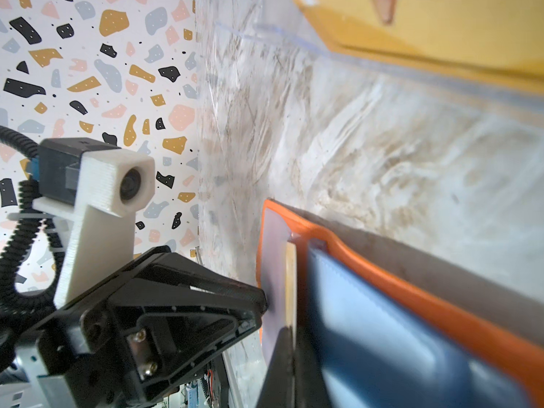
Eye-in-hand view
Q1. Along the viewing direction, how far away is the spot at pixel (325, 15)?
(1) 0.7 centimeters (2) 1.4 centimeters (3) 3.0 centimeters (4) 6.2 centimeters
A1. 4

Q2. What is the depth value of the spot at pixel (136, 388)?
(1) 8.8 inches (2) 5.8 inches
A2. 2

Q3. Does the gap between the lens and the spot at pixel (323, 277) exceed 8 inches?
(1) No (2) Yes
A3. 1

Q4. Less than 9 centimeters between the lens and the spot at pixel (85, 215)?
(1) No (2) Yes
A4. 1

